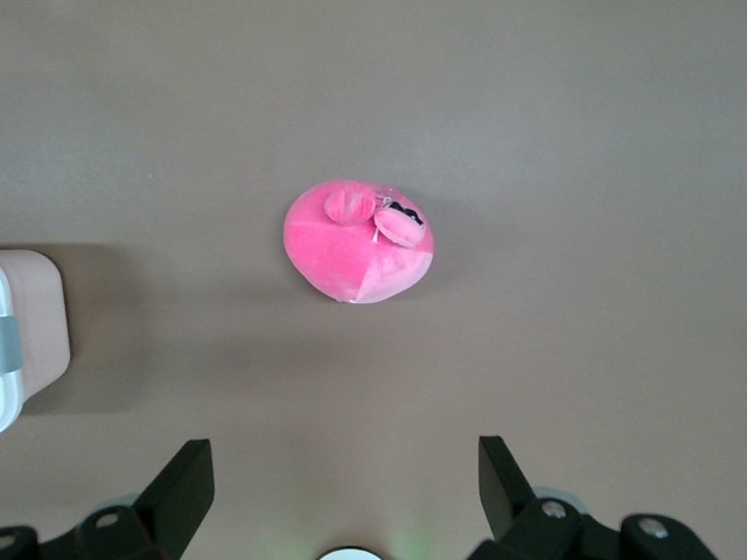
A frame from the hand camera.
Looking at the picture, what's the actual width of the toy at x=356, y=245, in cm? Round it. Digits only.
18

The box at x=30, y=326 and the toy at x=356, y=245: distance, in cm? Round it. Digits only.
43

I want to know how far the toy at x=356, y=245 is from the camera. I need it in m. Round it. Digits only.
0.49

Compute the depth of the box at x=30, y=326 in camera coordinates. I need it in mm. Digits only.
559

